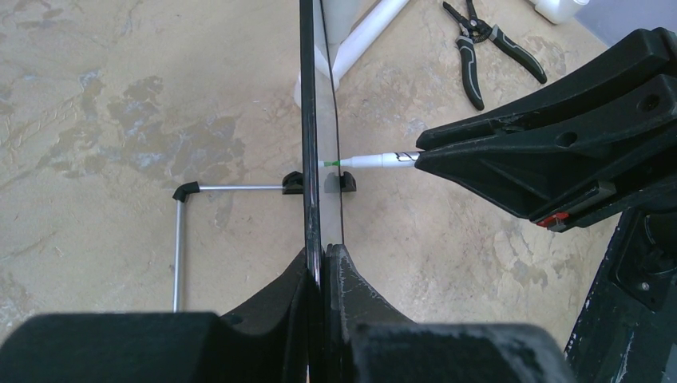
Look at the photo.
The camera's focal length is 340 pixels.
Relative to the hand, does the marker seen at column 401, row 159 fall on the left or right? right
How far does the hand need to go straight ahead to be even with the marker seen at column 401, row 159? 8.1 centimeters
